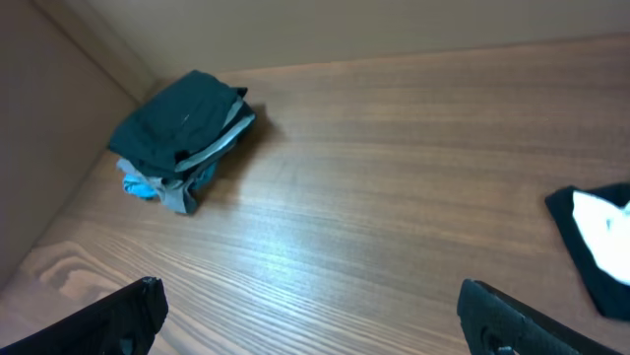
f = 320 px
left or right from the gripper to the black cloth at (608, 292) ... right
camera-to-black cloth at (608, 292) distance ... 32.6 centimetres
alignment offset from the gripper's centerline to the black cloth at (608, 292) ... 30.4 centimetres to the right and 17.3 centimetres down
